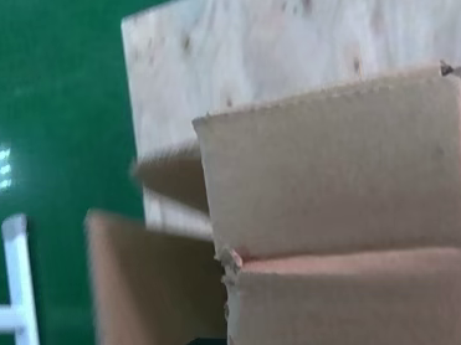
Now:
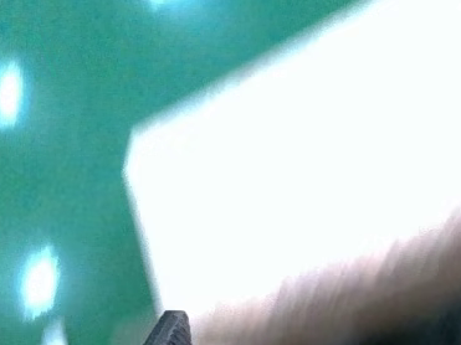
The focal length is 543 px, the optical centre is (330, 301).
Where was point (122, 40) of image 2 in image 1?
out of view
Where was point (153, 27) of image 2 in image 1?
out of view
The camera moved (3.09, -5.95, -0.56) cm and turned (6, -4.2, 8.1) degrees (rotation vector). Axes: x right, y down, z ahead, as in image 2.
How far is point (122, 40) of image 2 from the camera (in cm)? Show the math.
In image 1: out of view, so can't triangulate
Depth ≈ 52.9 cm
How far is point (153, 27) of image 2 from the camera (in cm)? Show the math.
In image 1: out of view, so can't triangulate
Depth ≈ 51.6 cm
